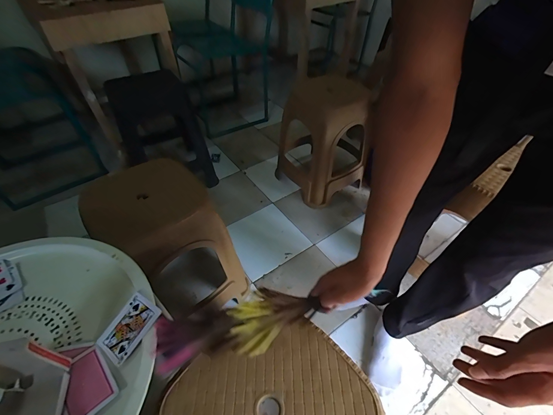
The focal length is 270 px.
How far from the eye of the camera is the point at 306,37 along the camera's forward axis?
151.4 cm

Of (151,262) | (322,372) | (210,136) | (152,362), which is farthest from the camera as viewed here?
(210,136)

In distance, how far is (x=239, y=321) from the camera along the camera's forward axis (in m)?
0.41

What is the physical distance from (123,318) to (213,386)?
169 millimetres

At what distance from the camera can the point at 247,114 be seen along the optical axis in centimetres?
175.3

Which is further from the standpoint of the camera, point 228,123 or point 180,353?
point 228,123

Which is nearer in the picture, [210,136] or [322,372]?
[322,372]

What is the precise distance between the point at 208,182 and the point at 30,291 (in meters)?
0.91

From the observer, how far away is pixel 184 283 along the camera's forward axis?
94.3cm

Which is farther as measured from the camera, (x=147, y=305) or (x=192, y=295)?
(x=192, y=295)

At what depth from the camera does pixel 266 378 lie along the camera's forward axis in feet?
1.32

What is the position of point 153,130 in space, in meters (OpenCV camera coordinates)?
(-0.624, -0.390, 1.388)

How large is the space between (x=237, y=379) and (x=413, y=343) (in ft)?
2.21

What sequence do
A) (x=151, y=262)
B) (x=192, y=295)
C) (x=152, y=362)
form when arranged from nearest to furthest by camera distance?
(x=152, y=362), (x=151, y=262), (x=192, y=295)

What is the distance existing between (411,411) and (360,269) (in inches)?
23.54

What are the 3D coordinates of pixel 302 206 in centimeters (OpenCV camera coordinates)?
(11.9, -0.4, 126.0)

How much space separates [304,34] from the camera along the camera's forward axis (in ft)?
4.93

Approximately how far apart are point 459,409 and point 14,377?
3.205 feet

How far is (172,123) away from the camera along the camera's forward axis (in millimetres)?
1467

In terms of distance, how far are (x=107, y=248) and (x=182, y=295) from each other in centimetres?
50.6

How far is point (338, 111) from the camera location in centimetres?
101.1

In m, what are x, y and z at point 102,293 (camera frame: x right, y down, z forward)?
(-0.286, 0.142, 0.448)

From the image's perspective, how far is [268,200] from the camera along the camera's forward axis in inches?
50.48
